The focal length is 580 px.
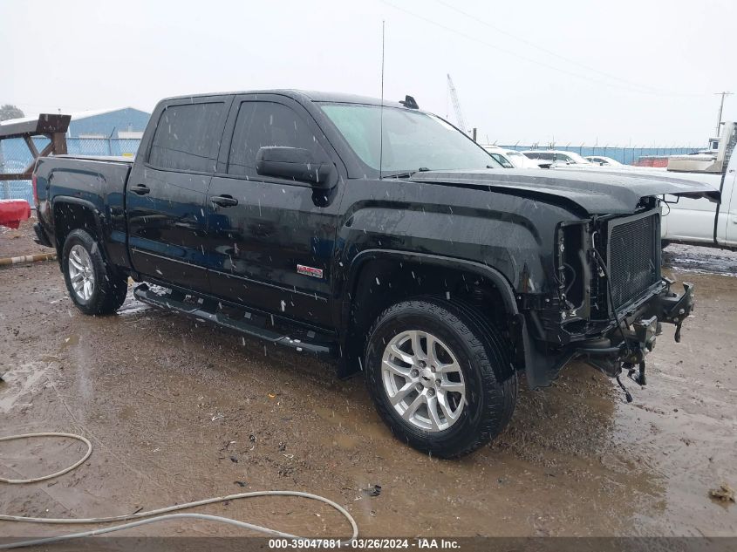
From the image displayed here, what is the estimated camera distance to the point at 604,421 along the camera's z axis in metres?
3.75

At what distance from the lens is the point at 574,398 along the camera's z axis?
409cm

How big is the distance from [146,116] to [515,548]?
54006 mm

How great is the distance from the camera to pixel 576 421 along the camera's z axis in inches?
147

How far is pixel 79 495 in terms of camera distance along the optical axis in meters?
2.93

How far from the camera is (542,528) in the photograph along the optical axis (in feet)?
8.86

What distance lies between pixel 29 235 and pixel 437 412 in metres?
10.1

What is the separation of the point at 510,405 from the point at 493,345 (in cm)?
33

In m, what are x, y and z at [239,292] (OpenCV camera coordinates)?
(-0.93, 0.12, 4.19)

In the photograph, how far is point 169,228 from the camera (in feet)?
14.9

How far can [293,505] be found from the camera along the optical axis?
9.37ft

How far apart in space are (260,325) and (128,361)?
1.33m

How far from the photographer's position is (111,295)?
18.5ft

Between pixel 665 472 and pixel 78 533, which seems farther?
pixel 665 472

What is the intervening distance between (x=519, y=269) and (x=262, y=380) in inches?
92.1

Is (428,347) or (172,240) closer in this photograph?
(428,347)

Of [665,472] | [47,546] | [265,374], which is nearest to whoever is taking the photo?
[47,546]

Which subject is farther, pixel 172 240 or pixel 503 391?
pixel 172 240

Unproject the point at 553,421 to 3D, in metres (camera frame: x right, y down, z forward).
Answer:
(1.18, 0.93, 3.73)

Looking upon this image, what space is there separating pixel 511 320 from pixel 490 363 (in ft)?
0.79

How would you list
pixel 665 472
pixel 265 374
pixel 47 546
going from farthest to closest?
pixel 265 374 > pixel 665 472 > pixel 47 546

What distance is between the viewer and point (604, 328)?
2910 millimetres

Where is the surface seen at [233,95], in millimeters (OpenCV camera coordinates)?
(-991, -1324, 4273)
